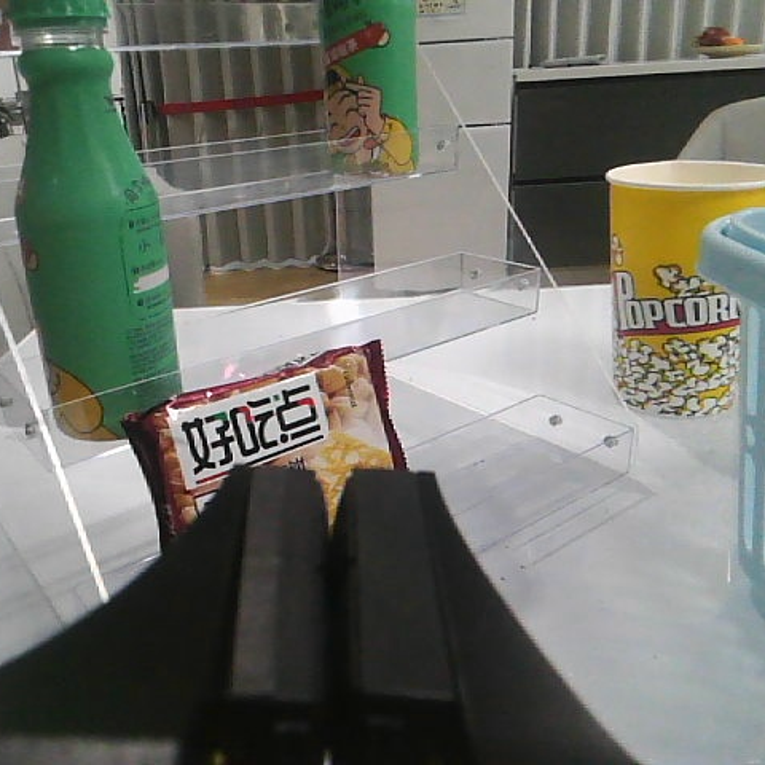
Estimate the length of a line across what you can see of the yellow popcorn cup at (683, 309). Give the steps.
Actual span ≈ 19.8 cm
Edges: (672, 415), (700, 160)
Apparent span = √((700 - 672)² + (415 - 160)²) = 257 px
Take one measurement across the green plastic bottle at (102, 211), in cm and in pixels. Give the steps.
Actual span ≈ 6.3 cm
Edges: (18, 227), (158, 202)
Apparent span = √((158 - 18)² + (227 - 202)²) = 142 px
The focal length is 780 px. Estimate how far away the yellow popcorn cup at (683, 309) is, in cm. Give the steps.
Depth = focal length × actual span / apparent span = 780 × 19.8 / 257 = 60.1 cm
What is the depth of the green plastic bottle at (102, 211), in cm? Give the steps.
Depth = focal length × actual span / apparent span = 780 × 6.3 / 142 = 34.6 cm
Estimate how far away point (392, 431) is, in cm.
41.7
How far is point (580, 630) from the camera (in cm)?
38.3
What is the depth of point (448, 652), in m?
0.07
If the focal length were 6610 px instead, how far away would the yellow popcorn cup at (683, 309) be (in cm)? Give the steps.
Depth = focal length × actual span / apparent span = 6610 × 19.8 / 257 = 509.3 cm
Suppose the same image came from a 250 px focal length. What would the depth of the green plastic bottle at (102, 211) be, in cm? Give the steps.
Depth = focal length × actual span / apparent span = 250 × 6.3 / 142 = 11.1 cm
